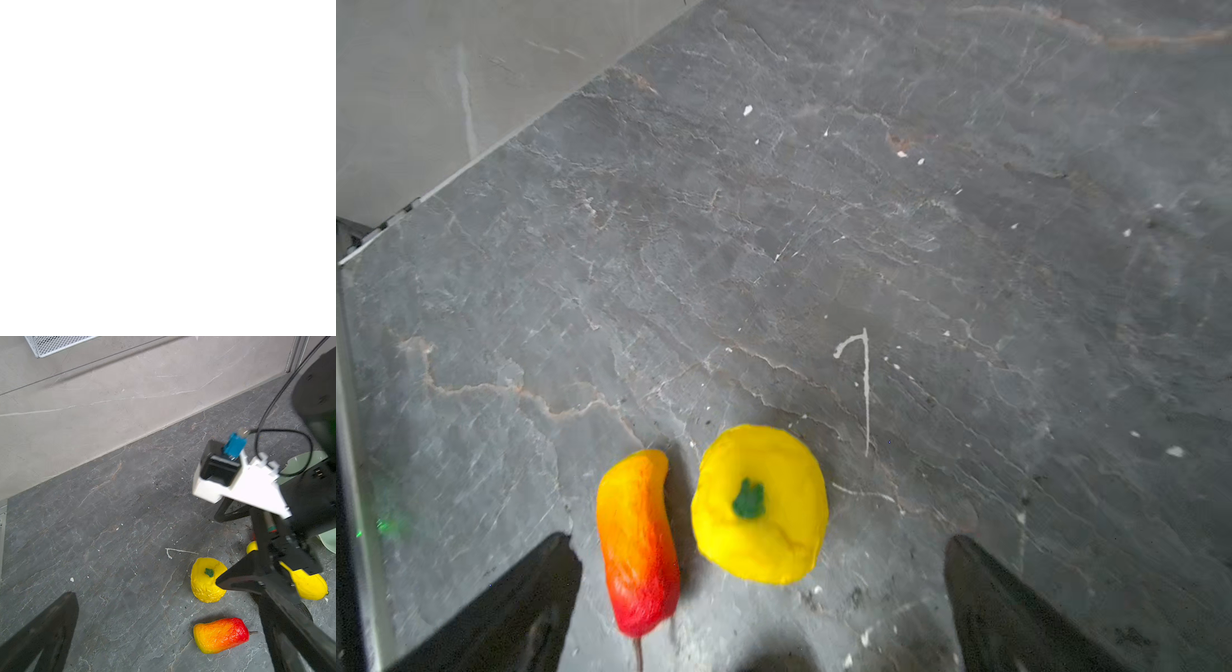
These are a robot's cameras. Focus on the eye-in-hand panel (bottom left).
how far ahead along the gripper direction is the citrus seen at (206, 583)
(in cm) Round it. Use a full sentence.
Counting only the direction the gripper points, the citrus seen at (206, 583) is ahead of the jaw tips by 14 centimeters.
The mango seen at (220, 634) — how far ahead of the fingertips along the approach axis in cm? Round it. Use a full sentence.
The axial distance from the jaws to the mango seen at (220, 634) is 10 centimeters.
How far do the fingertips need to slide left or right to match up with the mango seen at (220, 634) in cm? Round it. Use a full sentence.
Measured left/right from the fingertips, the mango seen at (220, 634) sits 8 centimeters to the right.
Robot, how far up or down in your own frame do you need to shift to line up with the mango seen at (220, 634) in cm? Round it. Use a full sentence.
In the wrist view, the vertical jog that puts the tool tip in line with the mango seen at (220, 634) is 21 centimeters down.
